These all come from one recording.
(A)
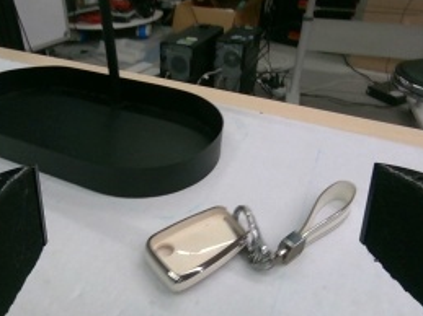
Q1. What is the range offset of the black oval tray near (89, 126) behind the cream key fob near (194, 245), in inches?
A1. ~5.3 in

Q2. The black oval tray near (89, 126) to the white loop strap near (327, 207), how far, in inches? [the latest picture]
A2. ~9.5 in

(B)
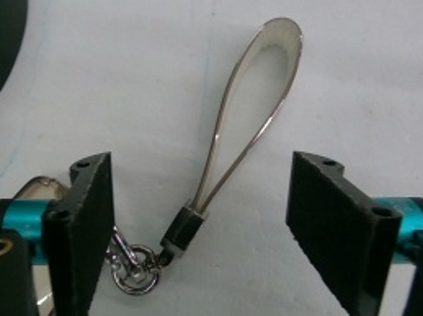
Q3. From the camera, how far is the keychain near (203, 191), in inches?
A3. ~5.1 in

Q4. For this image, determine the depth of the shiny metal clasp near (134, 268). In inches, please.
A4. ~4.7 in

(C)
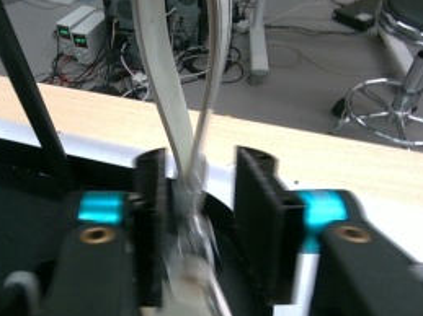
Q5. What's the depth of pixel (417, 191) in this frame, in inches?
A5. ~11.8 in

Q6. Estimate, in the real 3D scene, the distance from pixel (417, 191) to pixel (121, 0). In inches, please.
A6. ~50.8 in

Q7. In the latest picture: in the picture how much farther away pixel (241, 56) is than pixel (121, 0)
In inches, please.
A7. ~15.5 in

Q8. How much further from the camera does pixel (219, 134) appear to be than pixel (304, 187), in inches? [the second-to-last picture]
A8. ~1.1 in

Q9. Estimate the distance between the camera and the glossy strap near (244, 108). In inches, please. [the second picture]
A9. ~5.5 in

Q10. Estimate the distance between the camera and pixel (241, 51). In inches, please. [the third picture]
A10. ~68.3 in

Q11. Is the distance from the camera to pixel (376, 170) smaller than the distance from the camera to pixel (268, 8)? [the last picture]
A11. Yes

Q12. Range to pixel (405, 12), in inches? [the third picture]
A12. ~37.7 in

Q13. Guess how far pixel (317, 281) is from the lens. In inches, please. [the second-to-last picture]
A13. ~5.0 in

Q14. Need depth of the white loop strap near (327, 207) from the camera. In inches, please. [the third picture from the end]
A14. ~11.3 in

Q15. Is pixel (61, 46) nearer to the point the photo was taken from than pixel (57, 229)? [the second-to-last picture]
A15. No

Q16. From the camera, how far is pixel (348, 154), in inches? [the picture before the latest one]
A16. ~5.5 in

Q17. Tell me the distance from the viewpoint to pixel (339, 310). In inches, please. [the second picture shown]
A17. ~5.0 in

